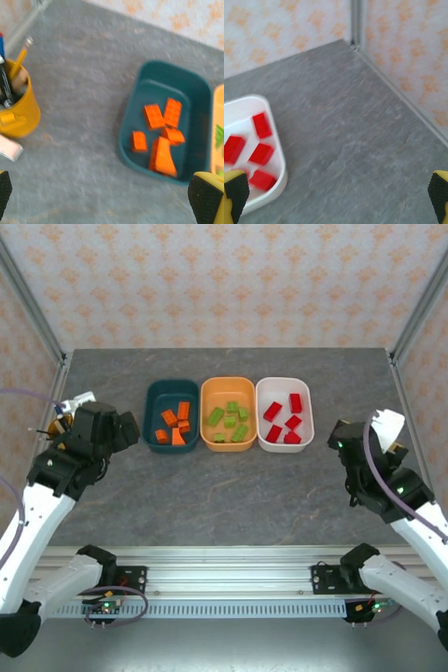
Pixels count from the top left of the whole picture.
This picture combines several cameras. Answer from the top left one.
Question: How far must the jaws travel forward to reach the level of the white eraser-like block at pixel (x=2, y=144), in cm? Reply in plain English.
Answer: Looking down the gripper's axis, the fingertips are behind the white eraser-like block at pixel (x=2, y=144) by 18.2 cm.

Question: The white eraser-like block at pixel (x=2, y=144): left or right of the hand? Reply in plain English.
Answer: Horizontally, the white eraser-like block at pixel (x=2, y=144) is offset from the gripper to the left.

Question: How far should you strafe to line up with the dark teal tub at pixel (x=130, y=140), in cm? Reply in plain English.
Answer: To line the gripper up with the dark teal tub at pixel (x=130, y=140), it needs to move 6.2 cm right.

